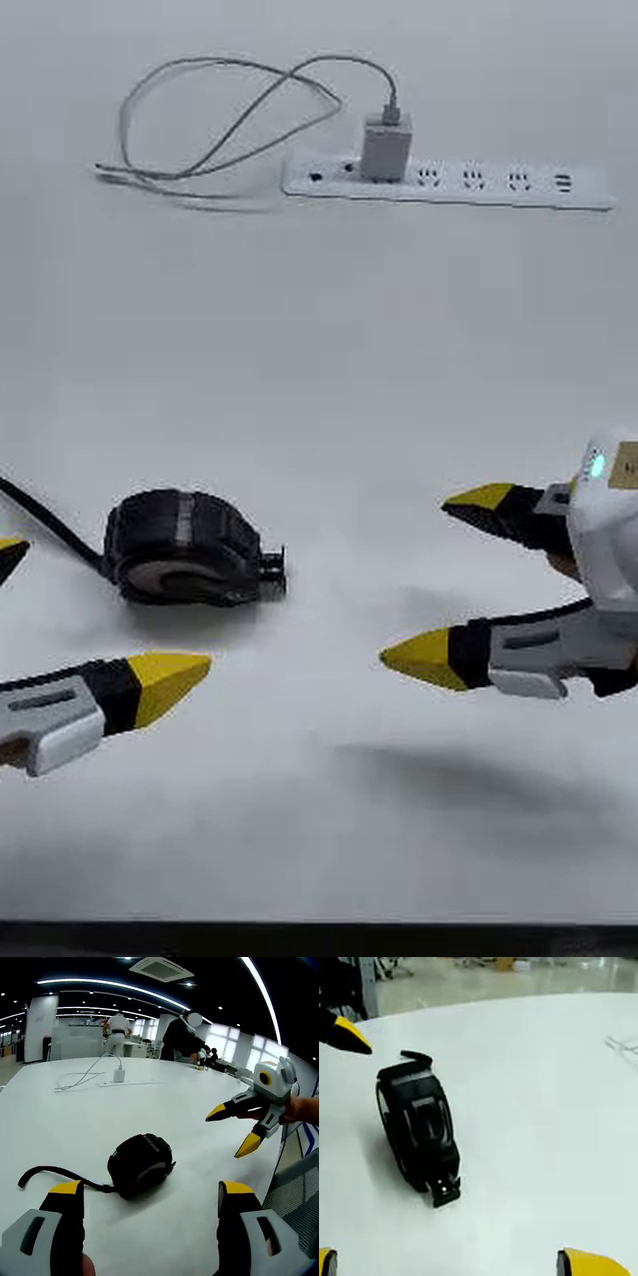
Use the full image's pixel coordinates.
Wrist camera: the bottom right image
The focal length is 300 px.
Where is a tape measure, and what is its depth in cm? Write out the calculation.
Location: (419, 1128)
Edge pixels: (398, 1063), (445, 1204)
Size in the image = √((445 - 398)² + (1204 - 1063)²) = 149 px
Actual size ≈ 11.8 cm
Distance = focal length · actual size / size in the image = 300 · 11.8 / 149 = 23.8 cm
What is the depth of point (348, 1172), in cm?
25.6
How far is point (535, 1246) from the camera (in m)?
0.183
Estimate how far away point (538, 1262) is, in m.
0.173
